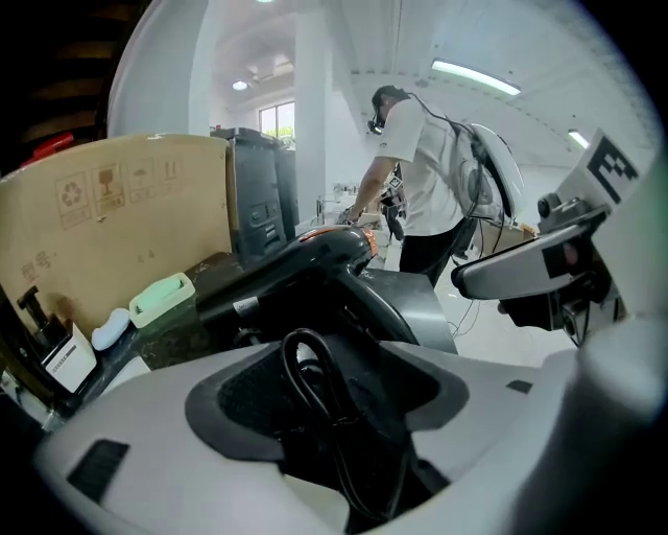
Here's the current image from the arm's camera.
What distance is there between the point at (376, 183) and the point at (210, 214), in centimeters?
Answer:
57.3
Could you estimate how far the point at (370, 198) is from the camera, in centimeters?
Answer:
63.0
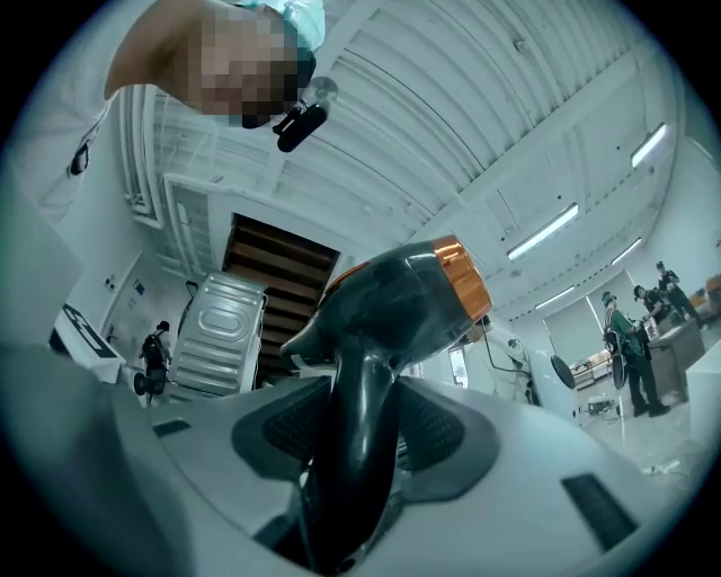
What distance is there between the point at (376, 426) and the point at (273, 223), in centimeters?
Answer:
181.3
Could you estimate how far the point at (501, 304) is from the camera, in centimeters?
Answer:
373.6
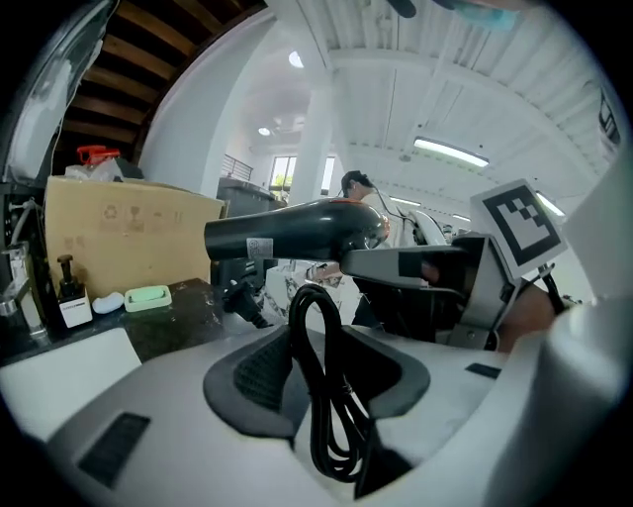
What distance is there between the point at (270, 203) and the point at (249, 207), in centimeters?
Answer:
50.2
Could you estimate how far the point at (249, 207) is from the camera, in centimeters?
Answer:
101.3
